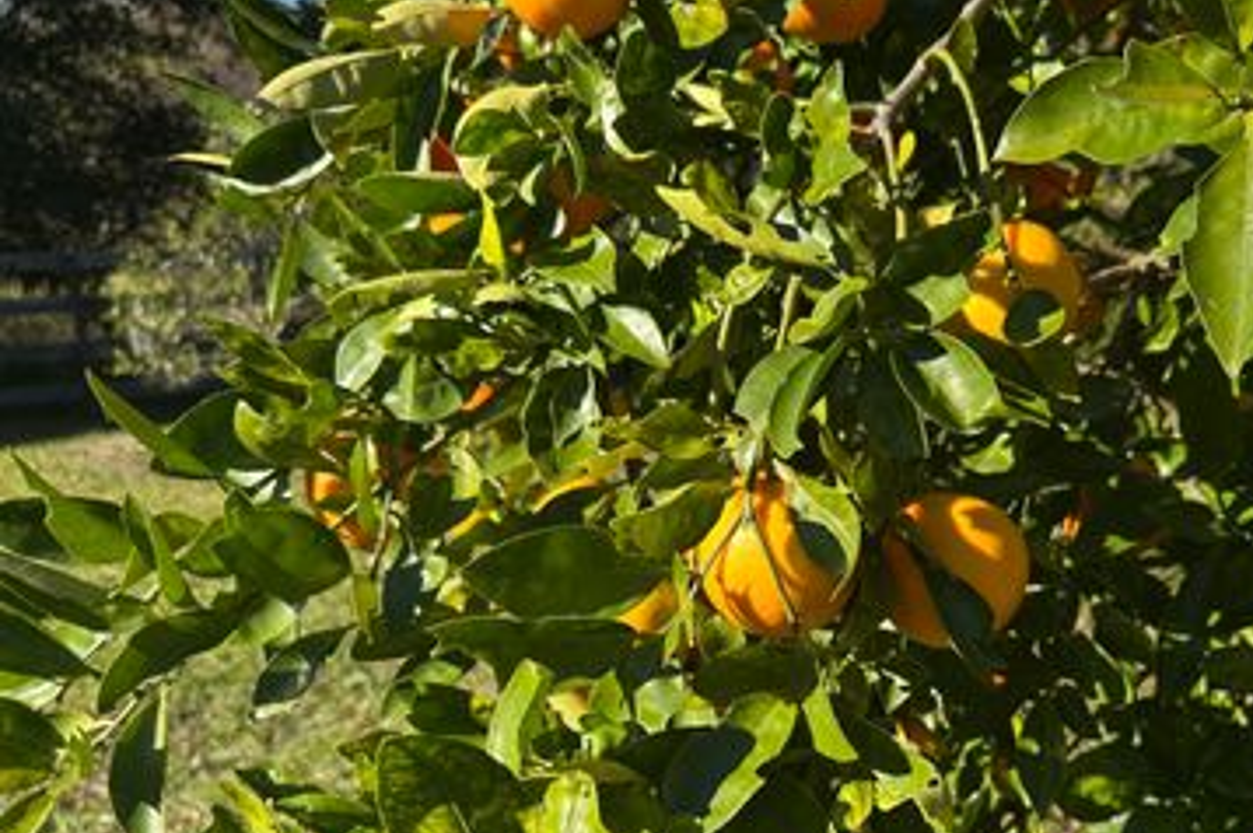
depth of the green leaf at (x=1244, y=246) ... 81 centimeters.
camera depth of the cluster of oranges at (x=817, y=582) ... 91 centimeters.
camera range to pixel (x=568, y=582) ... 88 centimeters.
pixel (x=36, y=733) distance from viewpoint ... 95 centimeters.
measured depth of pixel (x=1188, y=120) ... 85 centimeters.
viewer distance to pixel (x=810, y=565) ... 91 centimeters.
d(the cluster of oranges at (x=817, y=582), the green leaf at (x=1244, y=246)) ... 22 centimeters.
